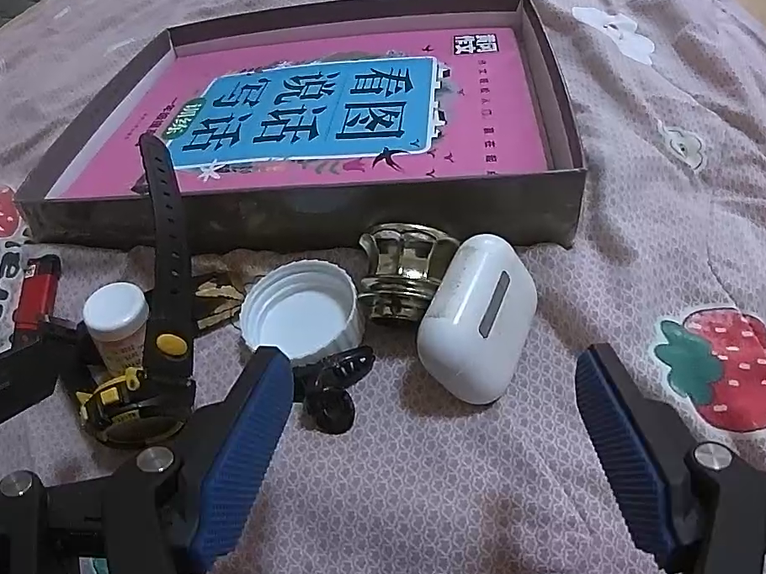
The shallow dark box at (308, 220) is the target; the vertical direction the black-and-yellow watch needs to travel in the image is up.
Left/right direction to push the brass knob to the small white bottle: left.
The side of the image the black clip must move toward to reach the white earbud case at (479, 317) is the right.
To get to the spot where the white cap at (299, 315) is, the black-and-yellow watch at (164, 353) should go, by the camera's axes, 1.5 inches to the right, 0.3 inches up and 1.8 inches forward.
